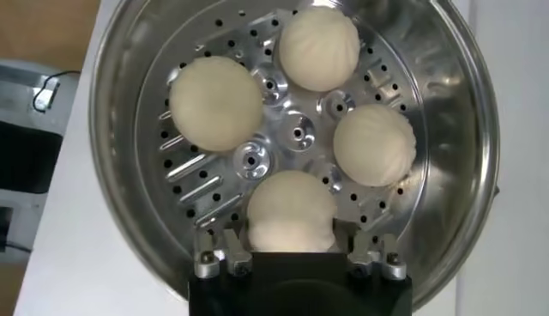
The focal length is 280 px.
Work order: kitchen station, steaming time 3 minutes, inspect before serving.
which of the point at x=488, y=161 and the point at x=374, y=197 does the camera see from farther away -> The point at x=374, y=197, it's more distant.
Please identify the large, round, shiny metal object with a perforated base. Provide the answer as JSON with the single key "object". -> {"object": "steamer"}
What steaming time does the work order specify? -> The work order specifies a steaming time of 3 minutes.
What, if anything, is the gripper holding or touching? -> The gripper appears to be holding or touching a pale, round bun.
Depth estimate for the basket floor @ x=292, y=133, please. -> It's roughly 26.2 cm from the lens.
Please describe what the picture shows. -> The picture shows a view from above of four pale, round buns in a perforated metal steamer on a white surface, with a black and metallic gripper at one of the buns.
